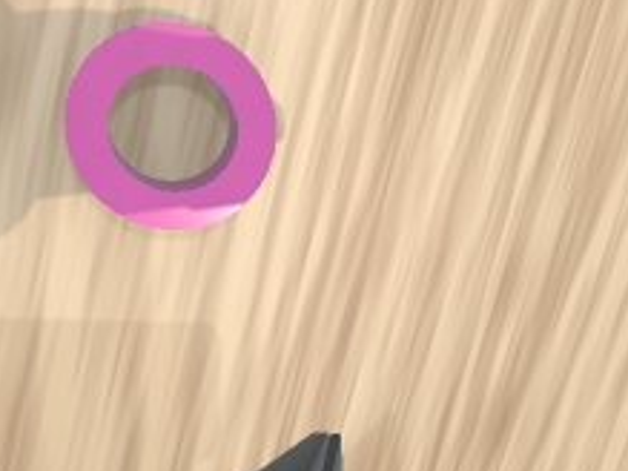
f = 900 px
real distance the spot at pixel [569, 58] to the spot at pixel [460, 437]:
129 millimeters.
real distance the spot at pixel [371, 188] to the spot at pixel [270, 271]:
39 millimeters.
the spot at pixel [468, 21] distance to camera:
269 millimeters.
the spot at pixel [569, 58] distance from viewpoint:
278 millimeters.
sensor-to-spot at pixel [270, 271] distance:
272 millimeters.
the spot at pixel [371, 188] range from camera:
273 millimeters.
